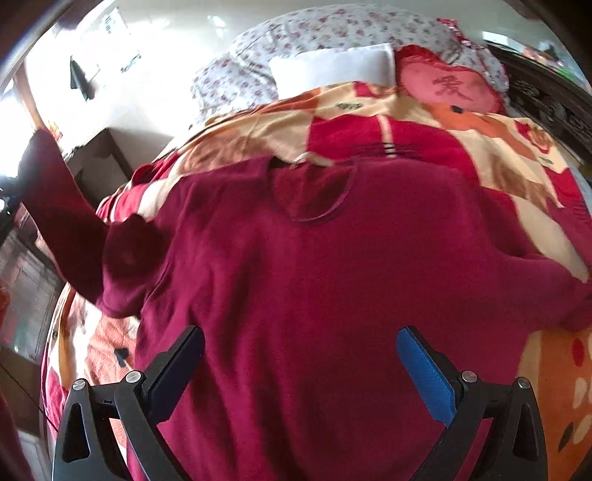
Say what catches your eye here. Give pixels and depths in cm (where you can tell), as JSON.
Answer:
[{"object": "dark wooden headboard", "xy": [547, 99]}, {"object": "red heart-shaped cushion", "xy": [448, 86]}, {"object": "floral sheet", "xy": [333, 29]}, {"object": "white pillow", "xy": [333, 68], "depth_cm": 49.4}, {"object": "dark red long-sleeved shirt", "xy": [315, 266], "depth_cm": 18.6}]

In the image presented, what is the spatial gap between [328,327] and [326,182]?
0.130 m

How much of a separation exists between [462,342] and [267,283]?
0.163 meters

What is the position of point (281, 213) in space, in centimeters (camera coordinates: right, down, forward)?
(-1.5, -4.7, 21.5)

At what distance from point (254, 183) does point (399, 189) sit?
146 millimetres

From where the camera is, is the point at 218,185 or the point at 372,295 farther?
the point at 218,185

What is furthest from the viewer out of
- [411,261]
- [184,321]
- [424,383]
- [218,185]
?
[218,185]

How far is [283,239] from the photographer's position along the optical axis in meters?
0.206

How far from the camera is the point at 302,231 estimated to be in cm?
20.2

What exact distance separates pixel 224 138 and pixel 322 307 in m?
0.340

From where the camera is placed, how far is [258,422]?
5.25 inches

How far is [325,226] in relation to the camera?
0.640ft

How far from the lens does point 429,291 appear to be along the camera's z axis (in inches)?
5.73

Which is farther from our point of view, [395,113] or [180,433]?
[395,113]

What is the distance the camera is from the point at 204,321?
0.186m

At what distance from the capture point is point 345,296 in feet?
0.551

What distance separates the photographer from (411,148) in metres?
0.284

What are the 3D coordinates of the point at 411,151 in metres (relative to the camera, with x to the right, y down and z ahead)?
(0.172, -0.168, 0.282)
